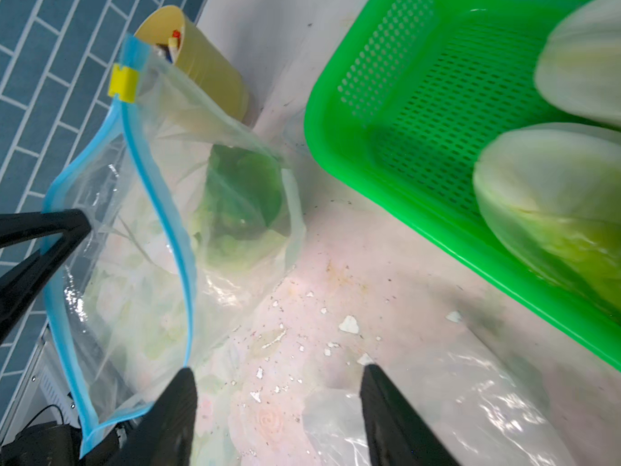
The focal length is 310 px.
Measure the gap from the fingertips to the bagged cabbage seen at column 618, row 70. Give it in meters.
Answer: 0.294 m
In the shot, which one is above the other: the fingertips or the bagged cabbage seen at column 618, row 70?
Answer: the bagged cabbage seen at column 618, row 70
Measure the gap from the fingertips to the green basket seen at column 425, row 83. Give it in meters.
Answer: 0.352 m
